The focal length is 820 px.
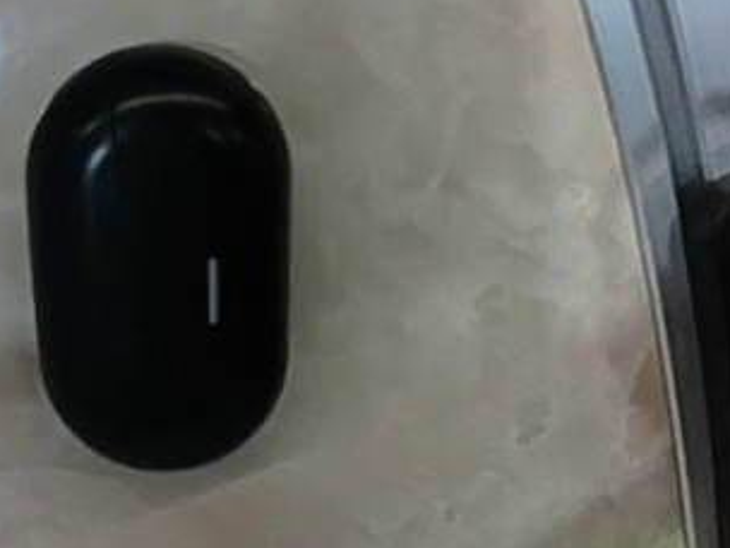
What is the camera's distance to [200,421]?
0.120 metres

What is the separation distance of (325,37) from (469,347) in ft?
0.207

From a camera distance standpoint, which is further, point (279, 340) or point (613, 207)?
point (613, 207)

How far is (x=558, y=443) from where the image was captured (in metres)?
0.165

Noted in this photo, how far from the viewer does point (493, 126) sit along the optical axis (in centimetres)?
14.0

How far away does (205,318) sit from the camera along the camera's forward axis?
0.114 meters

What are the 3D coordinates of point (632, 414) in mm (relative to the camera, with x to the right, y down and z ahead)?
(58, 30, 168)

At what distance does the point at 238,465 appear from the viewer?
149 mm

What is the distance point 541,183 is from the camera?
146 mm

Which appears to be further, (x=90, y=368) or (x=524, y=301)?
(x=524, y=301)

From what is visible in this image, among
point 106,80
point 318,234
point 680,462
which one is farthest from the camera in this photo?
point 680,462

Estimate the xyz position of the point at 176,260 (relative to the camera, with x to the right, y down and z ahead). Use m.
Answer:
(-0.026, -0.002, 0.111)

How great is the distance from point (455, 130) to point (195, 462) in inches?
2.77

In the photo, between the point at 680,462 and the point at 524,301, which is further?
the point at 680,462

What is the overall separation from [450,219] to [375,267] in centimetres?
1.6

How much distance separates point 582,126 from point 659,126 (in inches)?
0.68

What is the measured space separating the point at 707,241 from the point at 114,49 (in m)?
0.113

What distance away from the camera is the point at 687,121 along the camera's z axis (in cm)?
15.0

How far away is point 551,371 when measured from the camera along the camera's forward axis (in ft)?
0.522

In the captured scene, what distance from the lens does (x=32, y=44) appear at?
0.387 feet

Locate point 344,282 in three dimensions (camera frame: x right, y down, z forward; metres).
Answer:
(-0.004, 0.001, 0.143)

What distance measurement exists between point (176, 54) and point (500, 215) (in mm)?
65

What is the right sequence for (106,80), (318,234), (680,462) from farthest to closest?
(680,462)
(318,234)
(106,80)
